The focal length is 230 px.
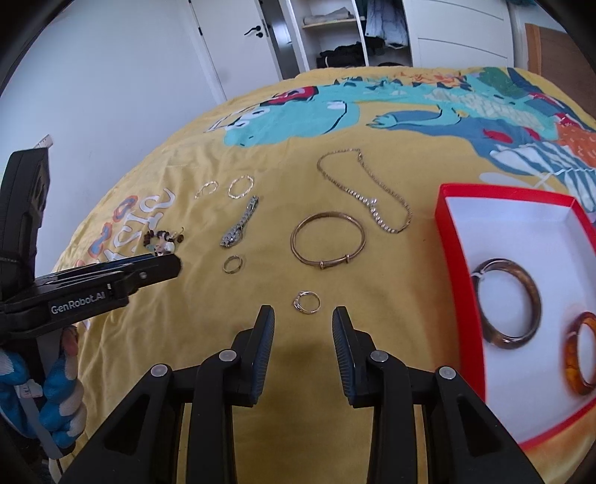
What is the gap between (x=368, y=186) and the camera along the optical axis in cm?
24.0

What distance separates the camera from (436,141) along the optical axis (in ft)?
0.866

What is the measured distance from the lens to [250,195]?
283 mm

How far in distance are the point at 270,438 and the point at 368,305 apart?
11.6 cm

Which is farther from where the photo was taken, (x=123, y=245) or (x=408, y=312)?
(x=123, y=245)

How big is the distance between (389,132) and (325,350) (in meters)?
0.325

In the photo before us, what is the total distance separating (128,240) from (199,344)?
10.00 inches

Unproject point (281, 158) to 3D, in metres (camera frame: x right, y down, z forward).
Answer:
(-0.033, -0.142, 0.321)

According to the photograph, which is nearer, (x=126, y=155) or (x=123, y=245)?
(x=123, y=245)

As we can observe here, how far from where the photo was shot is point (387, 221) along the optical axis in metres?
0.204

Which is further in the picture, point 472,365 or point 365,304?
point 365,304

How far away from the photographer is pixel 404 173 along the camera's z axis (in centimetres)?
23.8

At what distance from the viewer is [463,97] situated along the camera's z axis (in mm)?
387

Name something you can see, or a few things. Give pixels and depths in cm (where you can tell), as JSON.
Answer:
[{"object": "open wardrobe", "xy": [335, 33]}, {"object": "red box", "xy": [467, 292], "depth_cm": 11.6}, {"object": "gold bangle", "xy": [328, 238]}, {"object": "chain necklace", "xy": [367, 194]}, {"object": "small stone ring", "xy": [307, 302]}]

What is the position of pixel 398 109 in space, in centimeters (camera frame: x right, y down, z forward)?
(19.1, -29.1, 36.7)

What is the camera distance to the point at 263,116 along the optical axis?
0.506 m

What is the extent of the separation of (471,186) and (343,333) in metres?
0.174

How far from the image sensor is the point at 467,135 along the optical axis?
263 mm
